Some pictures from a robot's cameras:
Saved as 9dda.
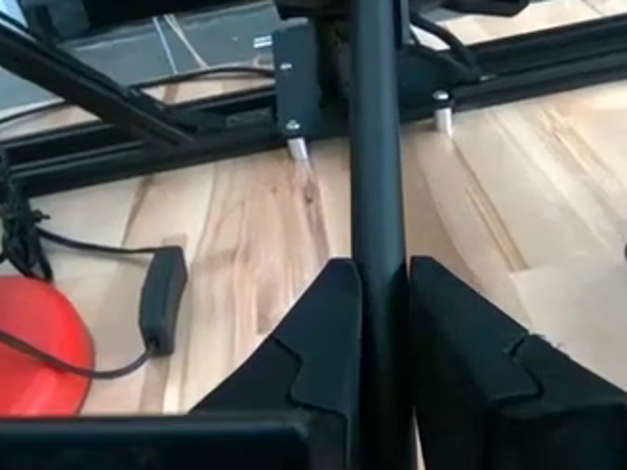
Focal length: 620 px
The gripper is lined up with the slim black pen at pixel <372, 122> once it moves 0.2 centimeters left and 2.6 centimeters up.
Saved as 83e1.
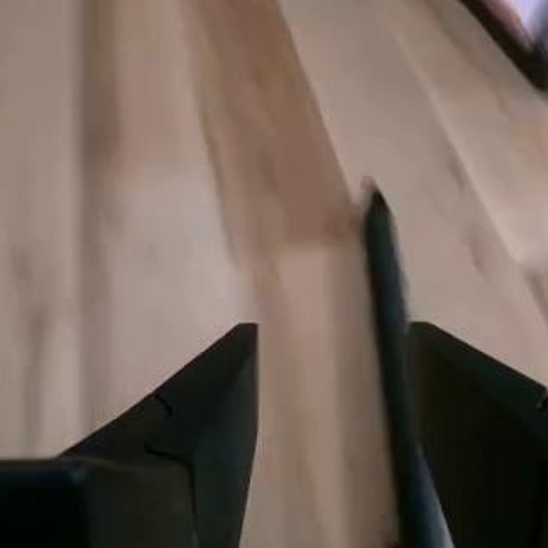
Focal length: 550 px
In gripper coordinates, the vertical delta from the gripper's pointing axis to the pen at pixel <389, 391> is 3.2 centimeters down.
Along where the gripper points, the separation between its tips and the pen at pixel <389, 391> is 2.9 centimeters.
